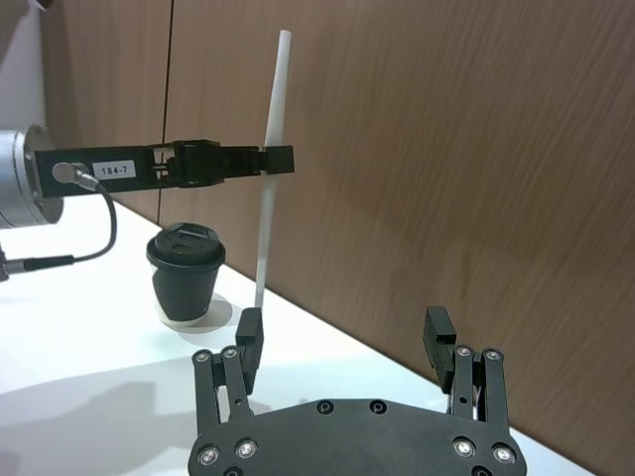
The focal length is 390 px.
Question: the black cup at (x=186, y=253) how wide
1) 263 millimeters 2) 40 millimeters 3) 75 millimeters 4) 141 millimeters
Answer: 3

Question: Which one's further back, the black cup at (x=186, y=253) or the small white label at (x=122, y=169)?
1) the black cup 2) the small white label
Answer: 1

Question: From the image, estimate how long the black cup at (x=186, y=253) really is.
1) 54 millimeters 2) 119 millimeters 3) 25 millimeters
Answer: 2

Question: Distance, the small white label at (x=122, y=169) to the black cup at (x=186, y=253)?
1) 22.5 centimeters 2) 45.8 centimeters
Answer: 1

